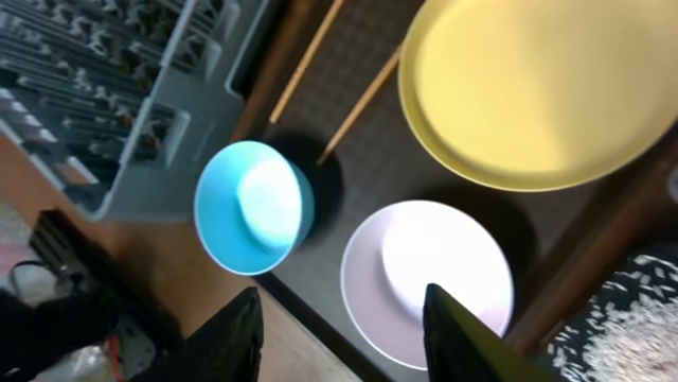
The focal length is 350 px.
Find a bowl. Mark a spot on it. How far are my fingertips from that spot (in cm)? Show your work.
Where the fingertips would meet: at (335, 316), depth ≈ 9.5 cm
Bowl: at (252, 206), depth ≈ 35.9 cm
Forward = object depth - fingertip depth = 35.9 - 9.5 = 26.4 cm
Right of the fingertips ≈ -8.7 cm
Down from the fingertips ≈ -1.7 cm
Straight-line distance = √(forward² + right² + down²) = √(26.4² + (-8.7)² + (-1.7)²) = 27.8 cm
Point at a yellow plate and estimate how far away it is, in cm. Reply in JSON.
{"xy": [537, 79], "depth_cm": 25.6}
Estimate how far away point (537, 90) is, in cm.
25.6
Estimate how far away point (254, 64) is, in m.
0.358
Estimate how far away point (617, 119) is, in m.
0.233
